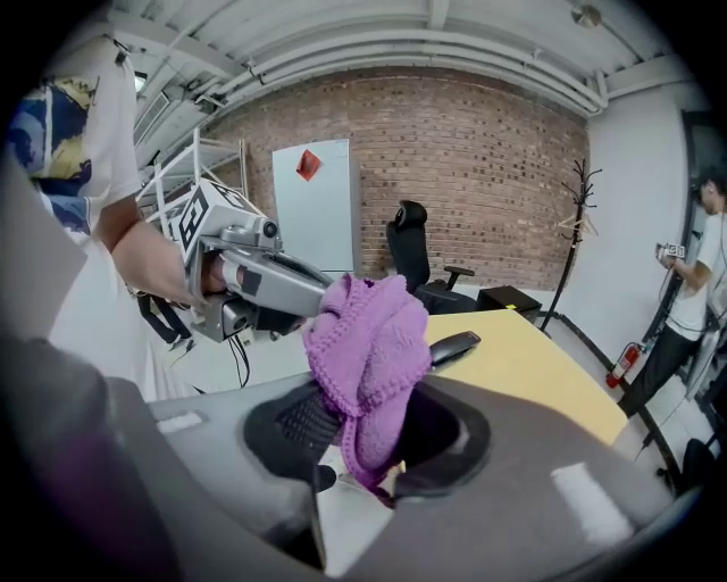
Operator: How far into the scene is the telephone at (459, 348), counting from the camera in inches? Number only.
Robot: 14.4
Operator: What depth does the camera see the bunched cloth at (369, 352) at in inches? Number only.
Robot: 3.3
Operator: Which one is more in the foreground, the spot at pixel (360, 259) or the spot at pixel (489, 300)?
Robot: spot at pixel (489, 300)
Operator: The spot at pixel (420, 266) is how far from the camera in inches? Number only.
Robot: 49.7
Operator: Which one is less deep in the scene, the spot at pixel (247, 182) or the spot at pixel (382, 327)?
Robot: spot at pixel (382, 327)
